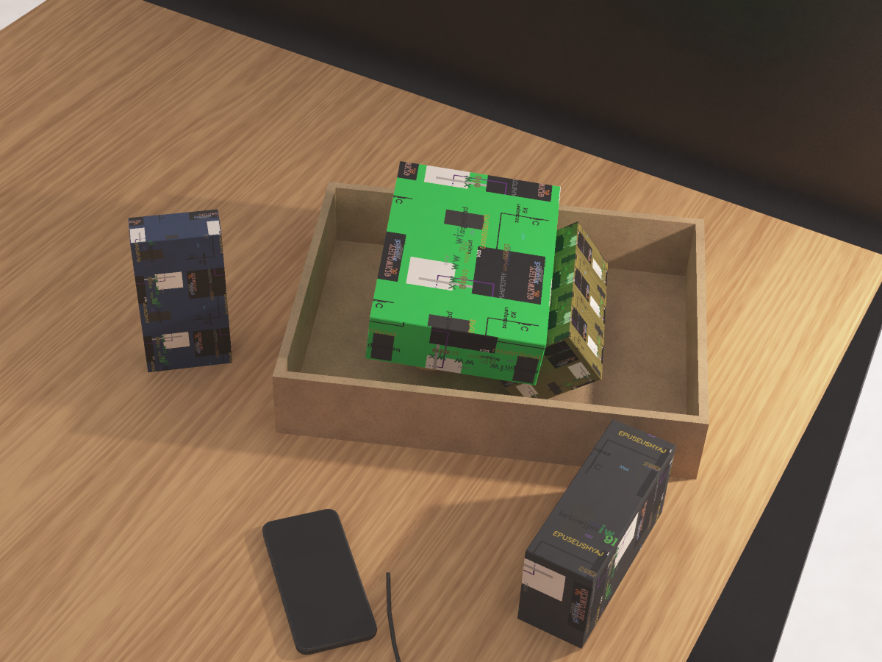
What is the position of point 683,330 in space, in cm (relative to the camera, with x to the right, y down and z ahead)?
(25.2, 0.0, 152.3)

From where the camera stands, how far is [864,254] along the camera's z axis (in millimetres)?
1631

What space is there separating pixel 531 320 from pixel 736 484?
0.247m

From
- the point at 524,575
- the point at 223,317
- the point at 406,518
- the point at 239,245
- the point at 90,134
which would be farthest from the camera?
the point at 90,134

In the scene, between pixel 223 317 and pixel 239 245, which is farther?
pixel 239 245

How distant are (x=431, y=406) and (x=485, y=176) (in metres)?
0.259

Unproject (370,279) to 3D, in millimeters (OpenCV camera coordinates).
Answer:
(-75, -55, 1565)

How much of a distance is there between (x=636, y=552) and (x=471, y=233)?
344mm

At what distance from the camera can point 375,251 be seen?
5.246 ft

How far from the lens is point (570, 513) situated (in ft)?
3.999

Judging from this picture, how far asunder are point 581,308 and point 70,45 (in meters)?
0.847

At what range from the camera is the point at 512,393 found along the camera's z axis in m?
1.418

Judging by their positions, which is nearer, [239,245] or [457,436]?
[457,436]

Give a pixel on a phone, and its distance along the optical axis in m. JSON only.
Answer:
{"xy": [318, 582], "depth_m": 1.262}

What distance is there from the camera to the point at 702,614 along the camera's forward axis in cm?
126.2

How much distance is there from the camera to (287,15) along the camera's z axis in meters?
1.911

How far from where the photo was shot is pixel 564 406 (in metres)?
1.335

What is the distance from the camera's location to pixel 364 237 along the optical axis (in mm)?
1604
